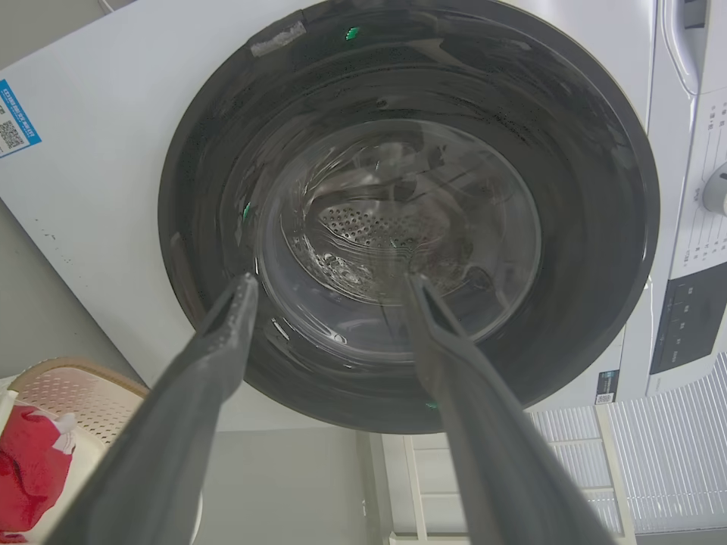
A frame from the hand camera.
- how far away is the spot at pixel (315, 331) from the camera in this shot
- 19.5 in
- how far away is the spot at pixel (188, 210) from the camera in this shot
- 15.1 in
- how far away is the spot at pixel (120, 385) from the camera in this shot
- 17.7 in
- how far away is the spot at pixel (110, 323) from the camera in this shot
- 21.8 in
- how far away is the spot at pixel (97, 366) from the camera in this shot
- 16.4 in
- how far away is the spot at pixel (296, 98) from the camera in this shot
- 12.4 in
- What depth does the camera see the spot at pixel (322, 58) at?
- 11.4 in
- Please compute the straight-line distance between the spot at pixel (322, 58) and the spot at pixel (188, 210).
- 8.3 in
